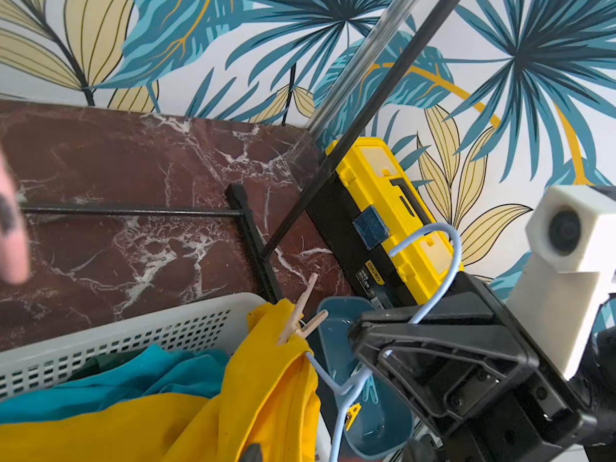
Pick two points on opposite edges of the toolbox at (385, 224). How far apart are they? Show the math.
Real size ≈ 21.5 cm
Endpoints: (336, 256), (422, 200)
Size in pixels = √((422 − 336)² + (256 − 200)²) = 103 px
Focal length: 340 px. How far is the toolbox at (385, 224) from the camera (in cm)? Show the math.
Depth = focal length × real size / size in pixels = 340 × 21.5 / 103 = 71.0 cm
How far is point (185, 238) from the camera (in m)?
0.543
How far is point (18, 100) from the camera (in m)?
0.500
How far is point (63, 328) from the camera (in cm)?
38.9
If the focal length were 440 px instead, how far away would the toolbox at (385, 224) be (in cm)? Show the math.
Depth = focal length × real size / size in pixels = 440 × 21.5 / 103 = 91.8 cm
